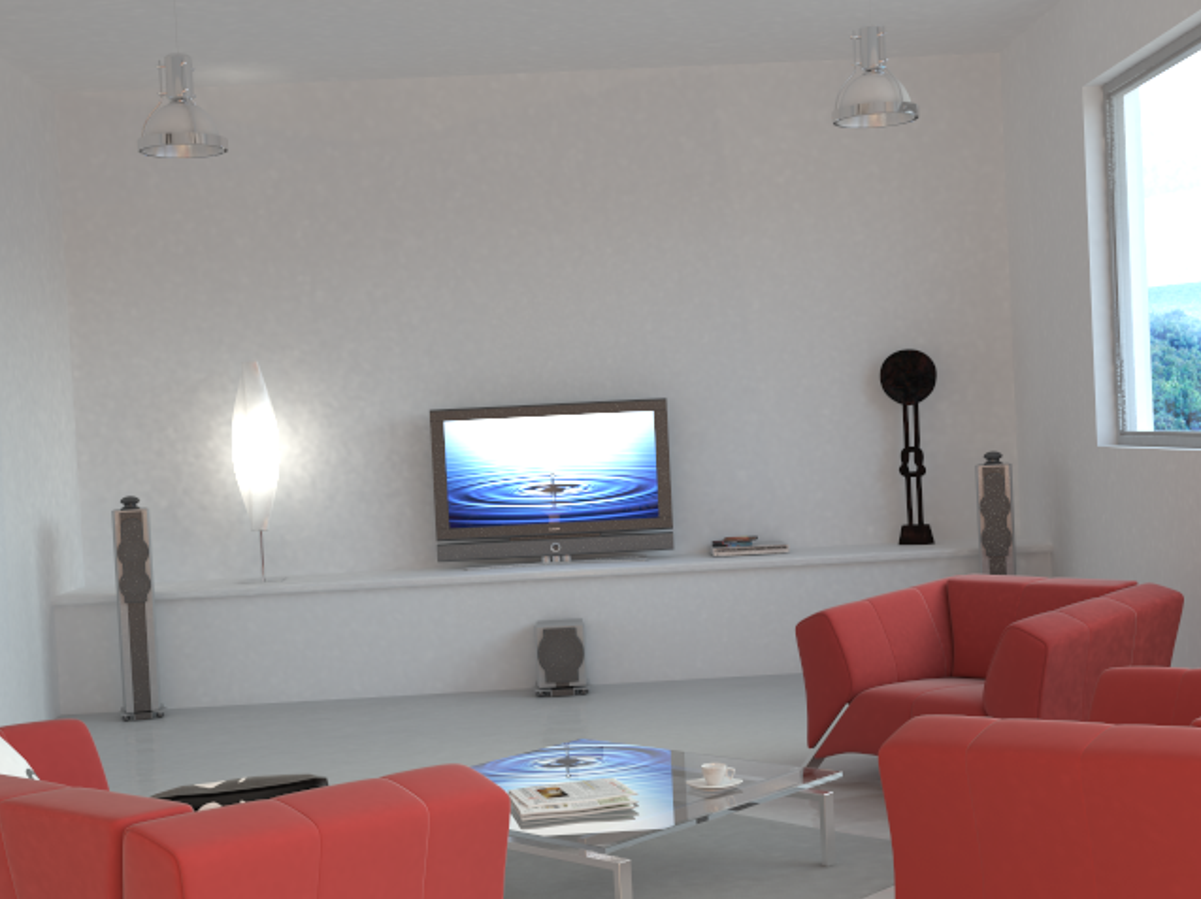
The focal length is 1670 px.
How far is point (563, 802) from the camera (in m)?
5.059
